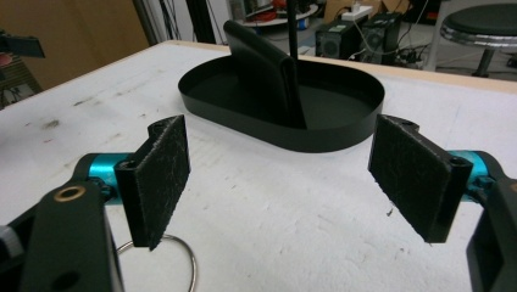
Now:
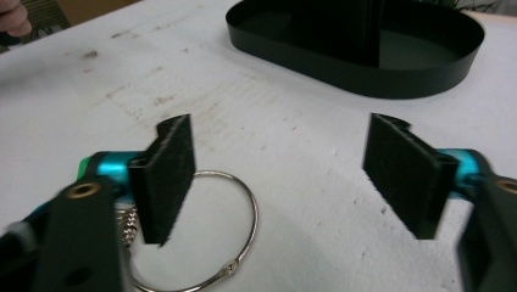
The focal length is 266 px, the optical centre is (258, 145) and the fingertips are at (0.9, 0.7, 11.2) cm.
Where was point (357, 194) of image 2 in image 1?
[283, 244]
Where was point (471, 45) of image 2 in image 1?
[379, 100]
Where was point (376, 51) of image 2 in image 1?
[301, 116]
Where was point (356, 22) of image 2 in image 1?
[281, 91]
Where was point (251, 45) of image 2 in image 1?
[201, 109]
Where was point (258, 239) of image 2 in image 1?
out of view
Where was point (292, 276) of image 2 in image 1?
out of view
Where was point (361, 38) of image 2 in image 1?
[287, 104]
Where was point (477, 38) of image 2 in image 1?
[382, 94]
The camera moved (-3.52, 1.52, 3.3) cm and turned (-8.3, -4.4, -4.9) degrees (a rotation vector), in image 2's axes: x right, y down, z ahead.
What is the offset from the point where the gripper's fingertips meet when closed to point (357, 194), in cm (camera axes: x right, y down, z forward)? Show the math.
In image 1: (283, 244)
Lens distortion: small
Without the rotation = (283, 244) rotated by (8.3, 4.4, 4.9) degrees = (296, 205)
Disparity in x = 296 - 357 = -61 px
Pixels from centre = 296 - 258 = 38 px
Depth = (focal length · move right - pixels from centre · move ahead) / disparity = (266 · (-3.52) - 38 · 3.3) / (-61) = (-936.32 - 125.4) / (-61) = -1061.72 / (-61) = 17.4 cm
Right of the camera = (x - centre x) · depth / focal length = (357 - 258) · 17.4 / 266 = 6.5 cm
Down from the camera = (y - centre y) · depth / focal length = (194 - 145) · 17.4 / 266 = 3.2 cm
Offset = (right, down, depth) - fingertips = (6.5, 3.2, 17.4) - (0.9, 0.7, 11.2) = (5.6, 2.5, 6.2) cm
Between the fingers? no
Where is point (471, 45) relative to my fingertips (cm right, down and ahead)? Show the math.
In image 1: (379, 100)
Lens distortion: small
Without the rotation = (379, 100) rotated by (8.3, 4.4, 4.9) degrees = (415, 69)
Disparity in x = 415 - 471 = -56 px
Pixels from centre = 415 - 258 = 157 px
Depth = (focal length · move right - pixels from centre · move ahead) / disparity = (266 · (-3.52) - 157 · 3.3) / (-56) = (-936.32 - 518.1) / (-56) = -1454.42 / (-56) = 26.0 cm
Right of the camera ≈ 21.1 cm
Down from the camera ≈ -9.9 cm
Offset = (right, down, depth) - fingertips = (21.1, -9.9, 26.0) - (0.9, 0.7, 11.2) = (20.2, -10.6, 14.8) cm
Between the fingers? no
